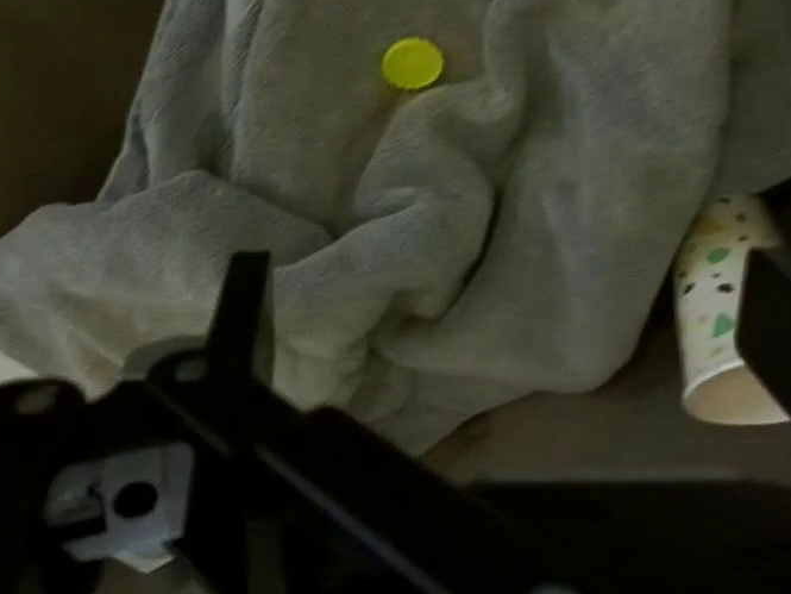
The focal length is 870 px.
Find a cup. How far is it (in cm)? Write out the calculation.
Location: (708, 297)
Endpoints: (722, 199), (735, 426)
Apparent size = √((735 − 722)² + (426 − 199)²) = 227 px
Actual size ≈ 12.3 cm
Distance = focal length × actual size / apparent size = 870 × 12.3 / 227 = 47.1 cm
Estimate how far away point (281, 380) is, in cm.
49.1
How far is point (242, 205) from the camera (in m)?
0.456
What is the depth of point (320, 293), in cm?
44.2
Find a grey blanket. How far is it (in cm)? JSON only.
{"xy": [592, 94], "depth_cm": 44.4}
